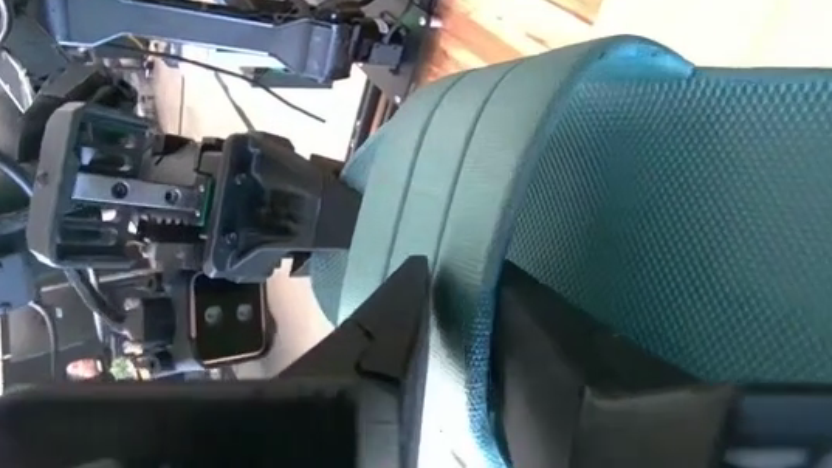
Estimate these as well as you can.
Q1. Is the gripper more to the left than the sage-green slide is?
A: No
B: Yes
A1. B

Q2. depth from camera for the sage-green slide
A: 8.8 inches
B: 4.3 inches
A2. B

